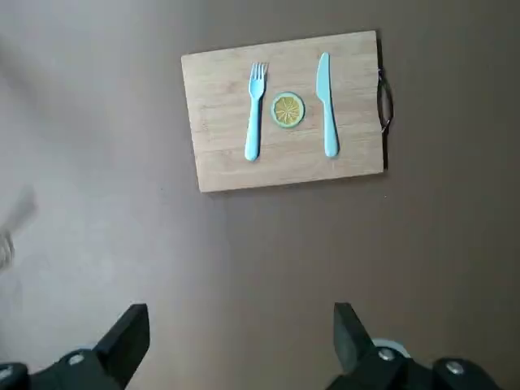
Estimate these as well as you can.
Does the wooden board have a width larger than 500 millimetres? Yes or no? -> No.
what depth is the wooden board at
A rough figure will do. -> Roughly 564 millimetres.
